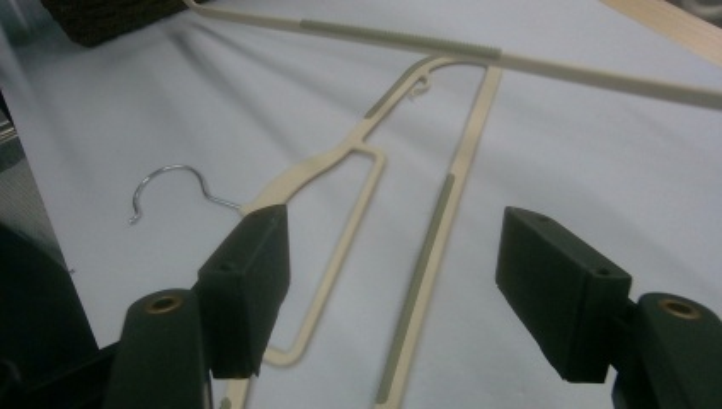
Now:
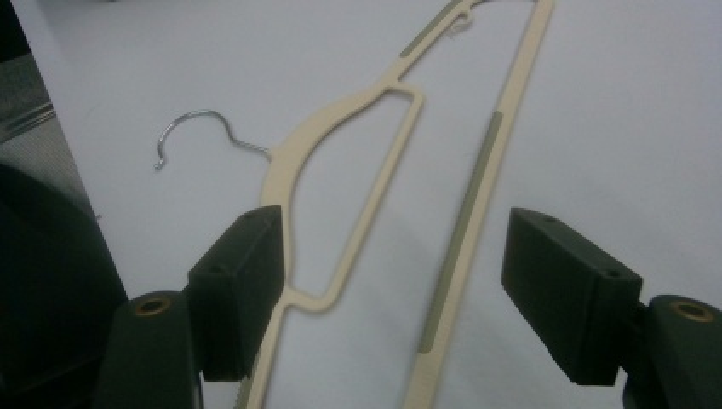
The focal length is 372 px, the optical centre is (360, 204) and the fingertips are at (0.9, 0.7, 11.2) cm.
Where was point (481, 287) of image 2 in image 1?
[433, 339]
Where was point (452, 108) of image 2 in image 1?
[410, 168]
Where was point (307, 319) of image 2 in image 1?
[275, 373]
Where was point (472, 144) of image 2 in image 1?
[428, 203]
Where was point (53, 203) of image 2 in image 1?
[23, 252]
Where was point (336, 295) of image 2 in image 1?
[302, 349]
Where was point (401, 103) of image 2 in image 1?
[364, 162]
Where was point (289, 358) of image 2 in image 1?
out of view
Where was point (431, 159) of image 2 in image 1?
[391, 217]
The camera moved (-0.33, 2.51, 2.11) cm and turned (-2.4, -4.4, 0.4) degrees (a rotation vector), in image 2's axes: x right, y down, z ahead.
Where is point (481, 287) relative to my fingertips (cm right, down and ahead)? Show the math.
Match in image 1: (433, 339)
Lens distortion: small
Without the rotation = (433, 339) rotated by (2.4, 4.4, -0.4) degrees = (463, 323)
Disparity in y = 323 - 287 = 36 px
Pixels from centre = 323 - 204 = 119 px
Depth = (focal length * move down - pixels from centre * move ahead) / disparity = (372 * 2.51 - 119 * 2.11) / 36 = (933.72 - 251.09) / 36 = 682.63 / 36 = 19.0 cm
Right of the camera = (x - centre x) * depth / focal length = (481 - 360) * 19.0 / 372 = 6.2 cm
Down from the camera = (y - centre y) * depth / focal length = (287 - 204) * 19.0 / 372 = 4.2 cm
From the fingertips = (right, down, depth) - fingertips = (6.2, 4.2, 19.0) - (0.9, 0.7, 11.2) = (5.3, 3.5, 7.8) cm
Would the fingertips close on that exact spot? no
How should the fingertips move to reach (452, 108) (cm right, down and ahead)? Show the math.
Match in image 1: (410, 168)
Lens distortion: small
Without the rotation = (410, 168) rotated by (2.4, 4.4, -0.4) degrees = (439, 151)
Disparity in y = 151 - 108 = 43 px
Pixels from centre = 151 - 204 = -53 px
Depth = (focal length * move down - pixels from centre * move ahead) / disparity = (372 * 2.51 - (-53) * 2.11) / 43 = (933.72 - (-111.83)) / 43 = 1045.55 / 43 = 24.3 cm
Right of the camera = (x - centre x) * depth / focal length = (452 - 360) * 24.3 / 372 = 6.0 cm
Down from the camera = (y - centre y) * depth / focal length = (108 - 204) * 24.3 / 372 = -6.3 cm
From the fingertips = (right, down, depth) - fingertips = (6.0, -6.3, 24.3) - (0.9, 0.7, 11.2) = (5.1, -7.0, 13.1) cm
Would the fingertips close on that exact spot? no
